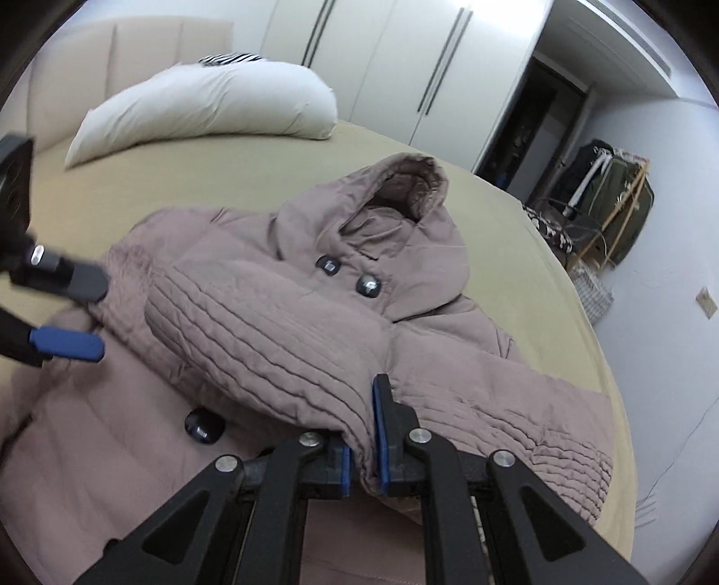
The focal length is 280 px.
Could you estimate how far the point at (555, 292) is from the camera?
Roughly 0.508 m.

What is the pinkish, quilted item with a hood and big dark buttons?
a padded jacket

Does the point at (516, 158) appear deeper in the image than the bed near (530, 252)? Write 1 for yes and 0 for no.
1

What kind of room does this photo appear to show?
a bedroom

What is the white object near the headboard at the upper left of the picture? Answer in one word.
pillow

